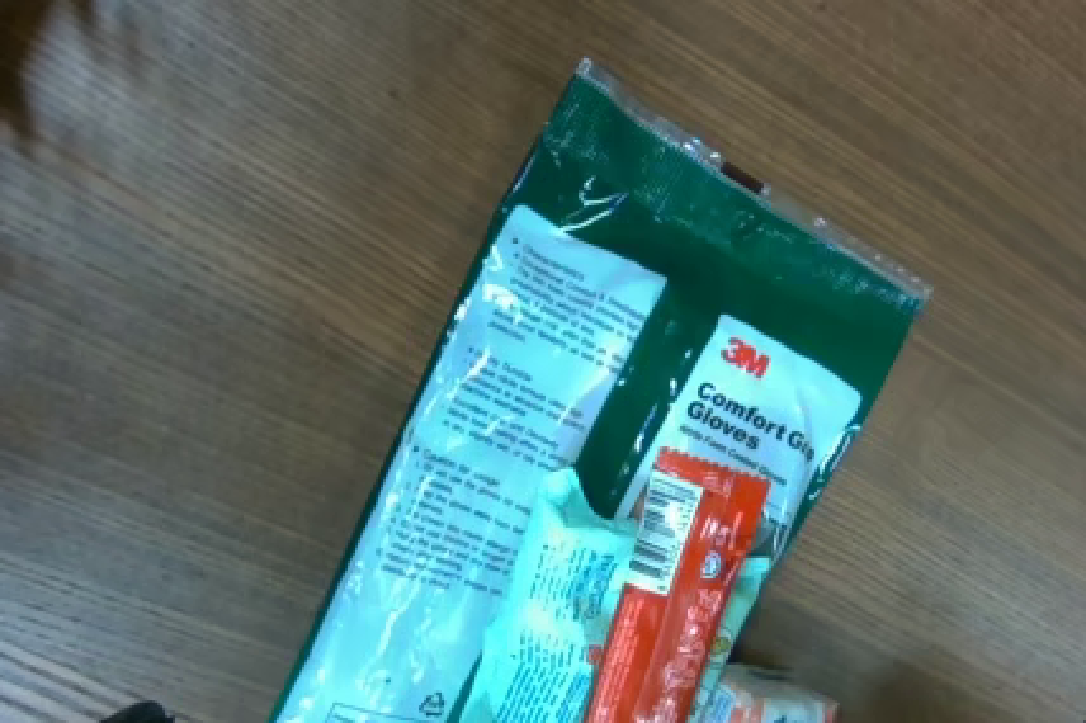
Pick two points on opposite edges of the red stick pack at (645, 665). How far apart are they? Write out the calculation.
Physical size ~ 2.7 cm
Edges: (605, 652), (696, 683)
Size in pixels = sqrt((696 - 605)**2 + (683 - 652)**2) = 96 px
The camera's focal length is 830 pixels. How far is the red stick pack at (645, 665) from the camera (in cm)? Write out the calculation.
Depth = focal length * physical size / size in pixels = 830 * 2.7 / 96 = 23.3 cm
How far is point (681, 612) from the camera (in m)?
0.23
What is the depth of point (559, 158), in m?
0.24
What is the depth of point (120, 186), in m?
0.23
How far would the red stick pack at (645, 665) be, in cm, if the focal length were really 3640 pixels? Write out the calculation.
Depth = focal length * physical size / size in pixels = 3640 * 2.7 / 96 = 102.4 cm
